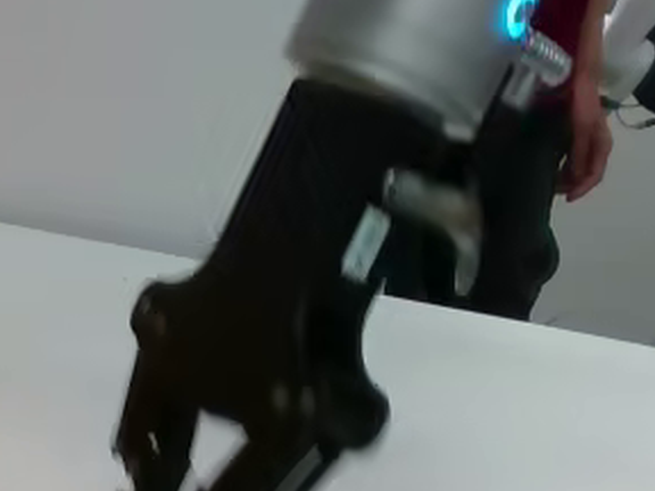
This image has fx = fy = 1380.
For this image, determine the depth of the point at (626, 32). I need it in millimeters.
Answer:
Roughly 1926mm from the viewpoint.
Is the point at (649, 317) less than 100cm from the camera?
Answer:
no
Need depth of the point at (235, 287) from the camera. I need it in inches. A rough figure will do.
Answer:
Roughly 14in.
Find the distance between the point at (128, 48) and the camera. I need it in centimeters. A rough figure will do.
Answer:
Estimated at 83cm.
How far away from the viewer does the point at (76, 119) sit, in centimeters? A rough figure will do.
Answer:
I'd say 84cm.
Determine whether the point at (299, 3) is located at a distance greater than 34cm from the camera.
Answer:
yes
